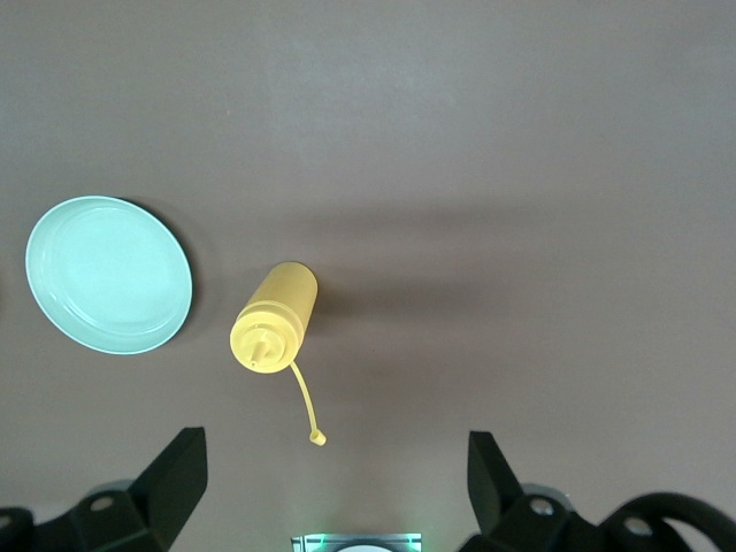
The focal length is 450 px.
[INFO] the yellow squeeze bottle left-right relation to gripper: left
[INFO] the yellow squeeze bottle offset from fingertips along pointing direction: 0.223 m
